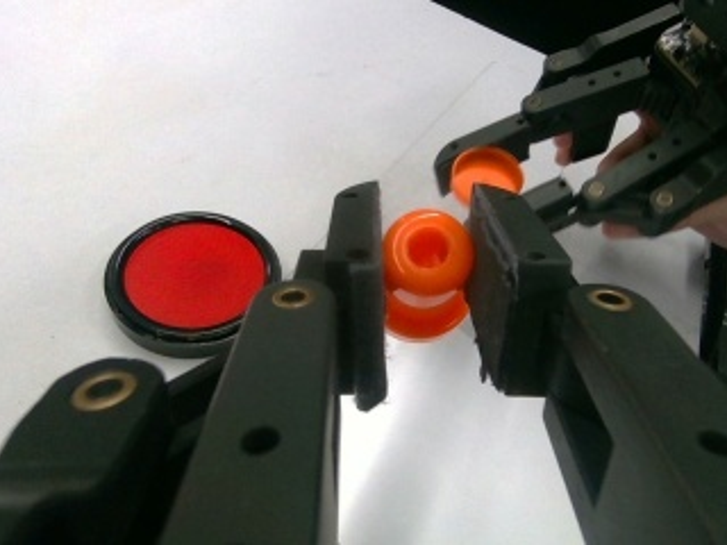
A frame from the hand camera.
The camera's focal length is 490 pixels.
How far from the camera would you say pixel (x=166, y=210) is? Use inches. About 9.5 in.
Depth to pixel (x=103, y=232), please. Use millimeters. It's roughly 226 mm from the lens.
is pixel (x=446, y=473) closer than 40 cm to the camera Yes
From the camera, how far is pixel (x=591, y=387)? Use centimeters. Depth: 6.6 cm.
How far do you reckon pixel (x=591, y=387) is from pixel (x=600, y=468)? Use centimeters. Around 1.2 cm.
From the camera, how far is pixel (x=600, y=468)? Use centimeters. It's about 6.8 cm away.
